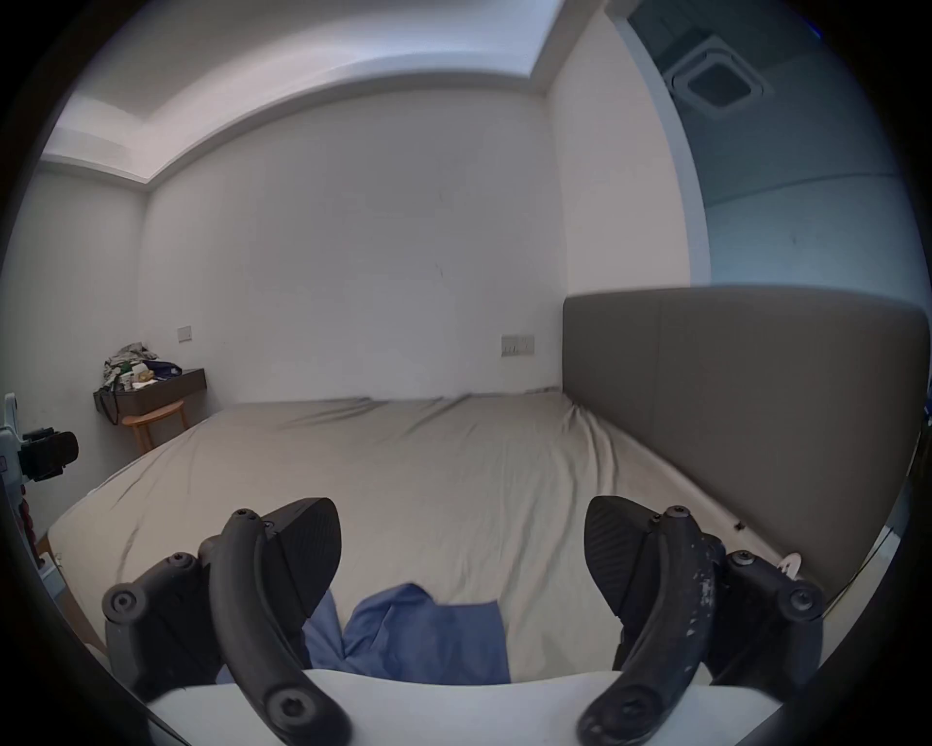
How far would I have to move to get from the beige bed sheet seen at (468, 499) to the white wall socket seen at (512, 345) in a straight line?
Close to 94.5 cm.
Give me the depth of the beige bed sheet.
62.3 cm from the camera.
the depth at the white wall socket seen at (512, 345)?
Roughly 141.9 cm.
